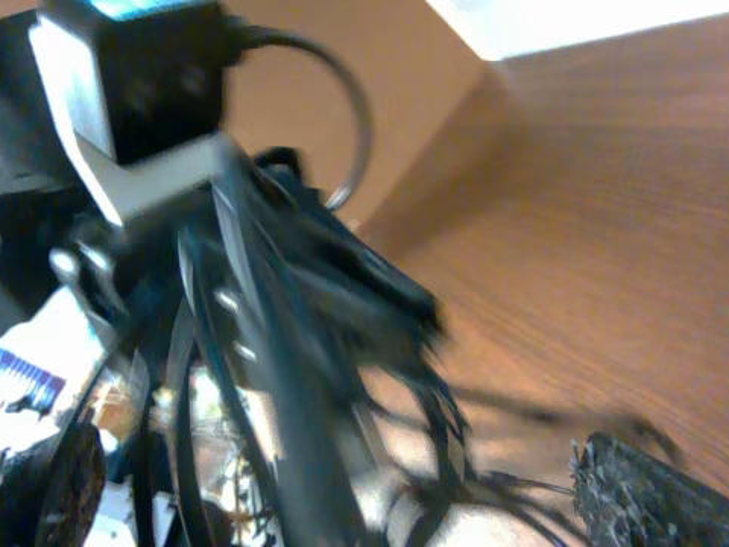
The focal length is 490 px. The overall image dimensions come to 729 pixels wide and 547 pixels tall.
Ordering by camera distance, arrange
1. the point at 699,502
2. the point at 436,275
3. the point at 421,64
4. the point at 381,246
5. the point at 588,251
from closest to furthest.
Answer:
the point at 699,502 → the point at 588,251 → the point at 436,275 → the point at 381,246 → the point at 421,64

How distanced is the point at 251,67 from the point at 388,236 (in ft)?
1.218

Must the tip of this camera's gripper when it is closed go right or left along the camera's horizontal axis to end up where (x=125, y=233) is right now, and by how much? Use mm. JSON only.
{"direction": "left", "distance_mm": 68}

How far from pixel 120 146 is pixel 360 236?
2.670ft

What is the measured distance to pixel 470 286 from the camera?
0.598 m

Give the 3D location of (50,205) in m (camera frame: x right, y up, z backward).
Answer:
(-0.145, 0.031, -0.222)

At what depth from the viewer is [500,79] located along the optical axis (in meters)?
0.877

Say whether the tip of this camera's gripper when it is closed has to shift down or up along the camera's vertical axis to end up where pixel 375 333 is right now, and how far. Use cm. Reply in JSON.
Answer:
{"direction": "up", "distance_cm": 1.8}

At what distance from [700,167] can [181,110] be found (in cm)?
45.7

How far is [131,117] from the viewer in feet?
0.441

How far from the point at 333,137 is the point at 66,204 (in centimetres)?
72.3

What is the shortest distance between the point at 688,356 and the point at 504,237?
0.274 meters

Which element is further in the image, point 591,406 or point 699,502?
point 591,406

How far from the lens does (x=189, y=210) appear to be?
15.1cm

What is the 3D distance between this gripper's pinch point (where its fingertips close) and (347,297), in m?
0.050

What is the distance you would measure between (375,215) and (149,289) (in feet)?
2.684

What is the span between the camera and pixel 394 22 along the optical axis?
2.890ft

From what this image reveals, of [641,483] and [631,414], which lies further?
[631,414]

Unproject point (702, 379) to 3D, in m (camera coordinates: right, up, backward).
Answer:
(0.226, -0.071, -0.336)

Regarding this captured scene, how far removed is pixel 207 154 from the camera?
160 millimetres

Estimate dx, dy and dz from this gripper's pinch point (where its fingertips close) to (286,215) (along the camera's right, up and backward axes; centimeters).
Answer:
(-2.1, 5.3, -6.1)

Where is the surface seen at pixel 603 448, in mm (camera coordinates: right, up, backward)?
(43, -31, -89)

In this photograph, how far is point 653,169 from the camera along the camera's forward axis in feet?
1.574

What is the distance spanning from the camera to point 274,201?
0.521ft

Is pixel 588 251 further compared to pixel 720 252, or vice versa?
pixel 588 251

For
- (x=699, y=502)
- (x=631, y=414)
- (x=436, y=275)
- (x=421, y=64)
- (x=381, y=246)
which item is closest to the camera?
(x=699, y=502)

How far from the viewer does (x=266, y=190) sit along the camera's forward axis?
160 millimetres
